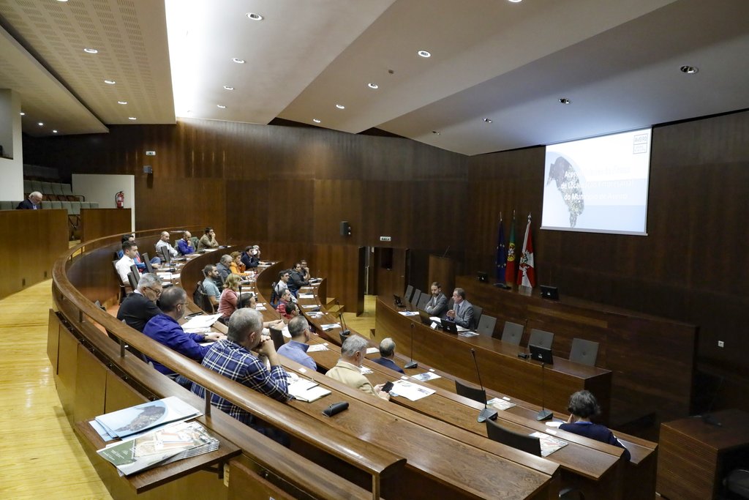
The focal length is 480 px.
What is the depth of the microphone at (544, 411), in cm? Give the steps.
Edge pixels: (544, 363), (540, 421)
Actual size across the view: about 39.9 cm
Apparent size = sqrt((544 - 540)^2 + (421 - 363)^2) = 58 px
Distance = focal length * actual size / apparent size = 480 * 39.9 / 58 = 330.2 cm
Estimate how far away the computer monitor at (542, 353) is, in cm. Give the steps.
Edge pixels: (529, 352), (553, 357)
Actual size across the view: about 25.9 cm
Apparent size = sqrt((553 - 529)^2 + (357 - 352)^2) = 25 px
Distance = focal length * actual size / apparent size = 480 * 25.9 / 25 = 497.3 cm
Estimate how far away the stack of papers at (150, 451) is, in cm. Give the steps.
Edge pixels: (107, 460), (208, 432)
Actual size across the view: about 31.3 cm
Apparent size = sqrt((208 - 107)^2 + (460 - 432)^2) = 105 px
Distance = focal length * actual size / apparent size = 480 * 31.3 / 105 = 143.1 cm
